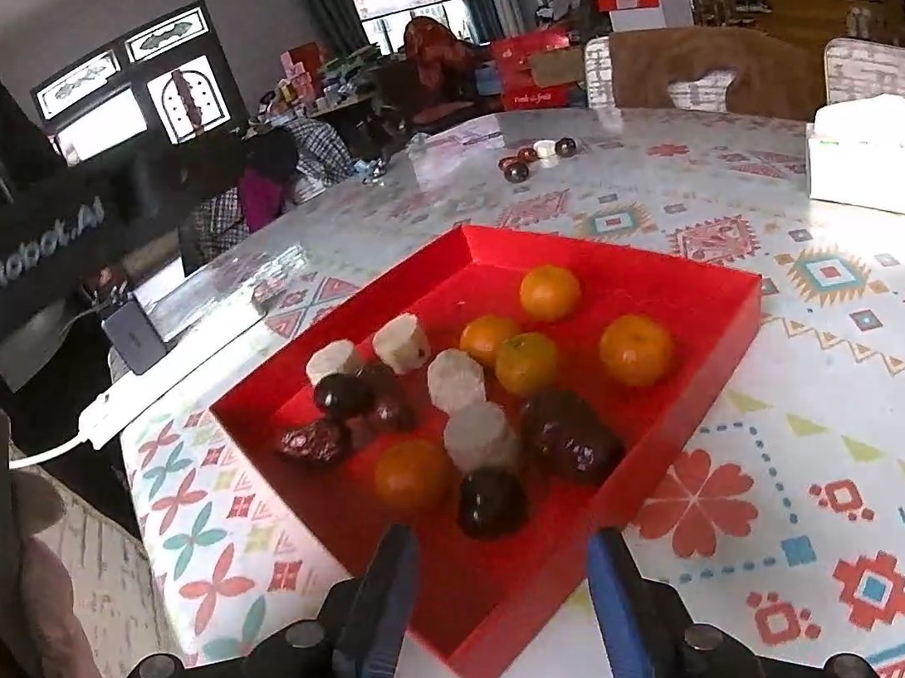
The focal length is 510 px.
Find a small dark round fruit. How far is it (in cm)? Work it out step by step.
Location: (342, 397)
Edges: (315, 403), (371, 387)
Span in the image = √((371 - 315)² + (403 - 387)²) = 58 px
True span ≈ 3.0 cm
Distance from the camera = focal length × true span / span in the image = 510 × 3.0 / 58 = 26.4 cm
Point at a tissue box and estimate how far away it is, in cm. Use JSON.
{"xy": [845, 172], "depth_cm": 32.0}
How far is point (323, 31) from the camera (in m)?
4.25
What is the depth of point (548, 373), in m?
0.24
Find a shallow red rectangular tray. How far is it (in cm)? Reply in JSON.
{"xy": [448, 273], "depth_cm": 38.6}
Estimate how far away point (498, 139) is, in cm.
73.1
